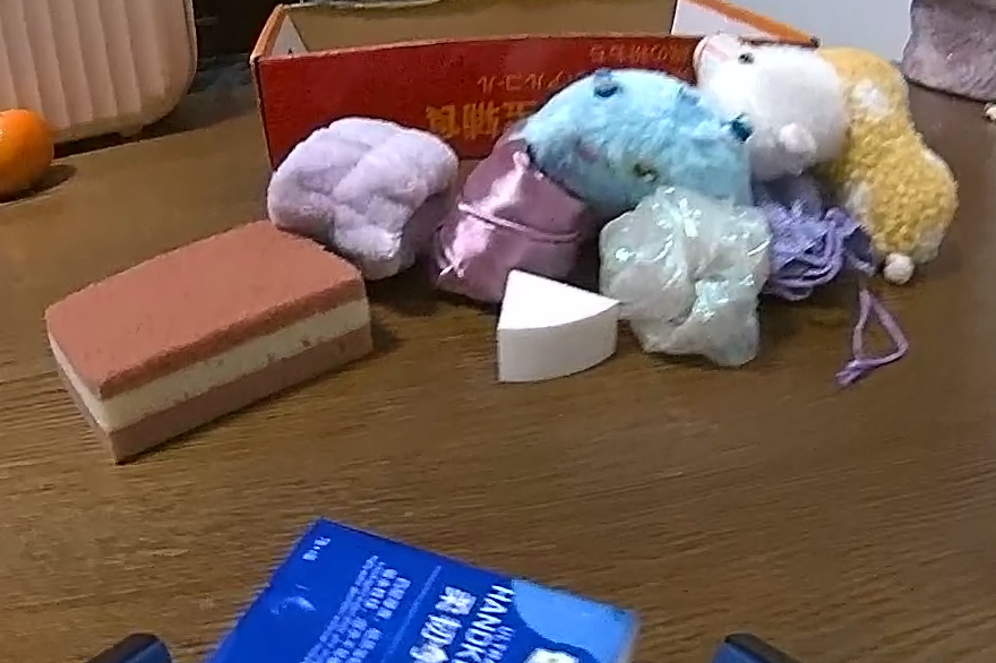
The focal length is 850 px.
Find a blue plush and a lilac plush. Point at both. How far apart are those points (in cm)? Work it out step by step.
Blue plush: pixel (620, 135), depth ≈ 27.2 cm
Lilac plush: pixel (363, 187), depth ≈ 29.0 cm
Difference across the image ≈ 9.0 cm
Depth difference = 29.0 - 27.2 = 1.8 cm
Total distance = √(difference across the image² + depth difference²) = √(9.0² + 1.8²) = 9.2 cm
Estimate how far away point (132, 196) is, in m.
0.45
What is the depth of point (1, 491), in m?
0.24
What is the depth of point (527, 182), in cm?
28.7
